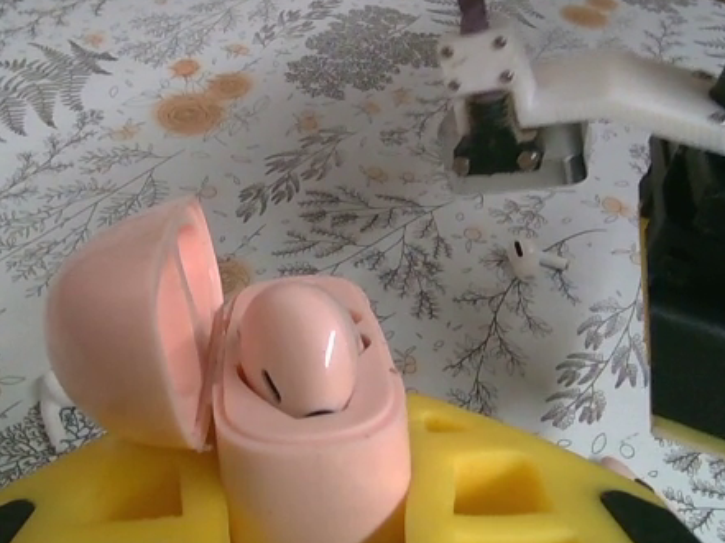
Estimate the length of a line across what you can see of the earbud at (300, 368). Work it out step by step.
Real size ≈ 1.4 cm
Edge pixels: (295, 282), (304, 417)
Apparent size = √((304 − 295)² + (417 − 282)²) = 135 px
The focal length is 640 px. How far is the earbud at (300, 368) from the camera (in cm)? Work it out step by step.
Depth = focal length × real size / apparent size = 640 × 1.4 / 135 = 6.6 cm
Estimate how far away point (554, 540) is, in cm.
5.6
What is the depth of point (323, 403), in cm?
6.1
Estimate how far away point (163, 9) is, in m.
0.525
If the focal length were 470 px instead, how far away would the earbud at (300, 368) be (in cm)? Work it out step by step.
Depth = focal length × real size / apparent size = 470 × 1.4 / 135 = 4.9 cm
